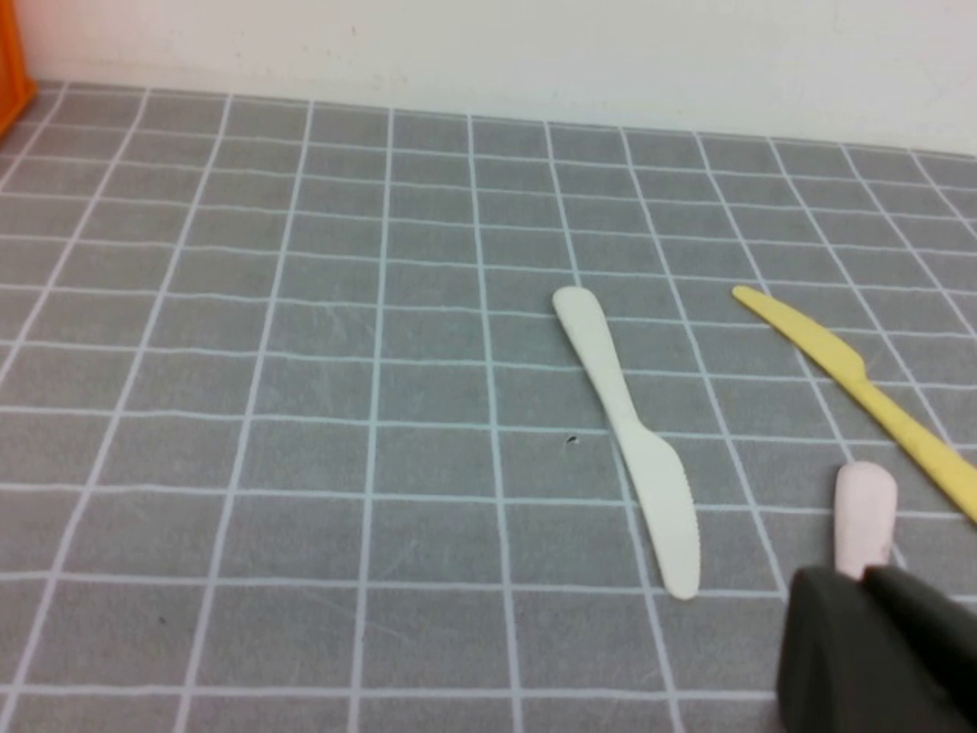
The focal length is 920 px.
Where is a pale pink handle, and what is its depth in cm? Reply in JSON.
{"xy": [863, 512], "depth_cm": 35.6}
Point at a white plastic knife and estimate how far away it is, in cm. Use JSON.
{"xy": [634, 435], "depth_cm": 38.4}
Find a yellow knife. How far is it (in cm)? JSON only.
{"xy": [863, 394], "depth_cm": 42.4}
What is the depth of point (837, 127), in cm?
61.9
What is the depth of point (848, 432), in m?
0.405
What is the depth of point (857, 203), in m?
0.568
